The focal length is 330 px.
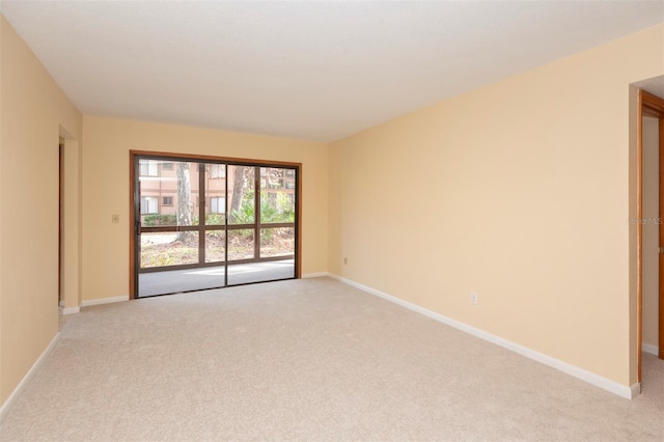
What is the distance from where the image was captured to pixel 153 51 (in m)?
2.54

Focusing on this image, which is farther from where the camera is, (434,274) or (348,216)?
(348,216)

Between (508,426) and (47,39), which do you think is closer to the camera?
(508,426)

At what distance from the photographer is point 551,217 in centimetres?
273

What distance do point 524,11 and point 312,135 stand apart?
12.4 feet

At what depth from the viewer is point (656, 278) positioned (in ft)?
9.81

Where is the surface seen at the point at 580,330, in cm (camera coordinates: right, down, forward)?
(193, 85, 255)

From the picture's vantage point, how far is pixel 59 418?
2018 mm

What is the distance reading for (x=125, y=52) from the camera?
8.43ft

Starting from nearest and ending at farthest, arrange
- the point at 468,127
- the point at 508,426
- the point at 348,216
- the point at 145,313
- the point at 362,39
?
1. the point at 508,426
2. the point at 362,39
3. the point at 468,127
4. the point at 145,313
5. the point at 348,216

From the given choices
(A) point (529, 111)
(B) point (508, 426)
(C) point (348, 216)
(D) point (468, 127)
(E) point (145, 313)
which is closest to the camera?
(B) point (508, 426)

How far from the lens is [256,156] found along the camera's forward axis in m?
5.53

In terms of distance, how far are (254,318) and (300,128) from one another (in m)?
2.81

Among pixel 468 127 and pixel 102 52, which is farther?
pixel 468 127

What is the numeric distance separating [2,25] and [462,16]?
9.47 feet

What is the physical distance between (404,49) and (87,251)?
4616 millimetres

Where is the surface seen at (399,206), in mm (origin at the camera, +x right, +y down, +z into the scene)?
(917, -189, 4441)

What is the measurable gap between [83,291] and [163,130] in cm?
246

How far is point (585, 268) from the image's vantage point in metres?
2.53

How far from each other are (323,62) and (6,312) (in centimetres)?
285

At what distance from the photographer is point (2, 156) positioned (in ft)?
6.68

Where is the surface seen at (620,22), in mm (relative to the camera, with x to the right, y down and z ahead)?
(1862, -1280, 2121)

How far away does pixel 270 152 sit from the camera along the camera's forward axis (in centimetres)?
566
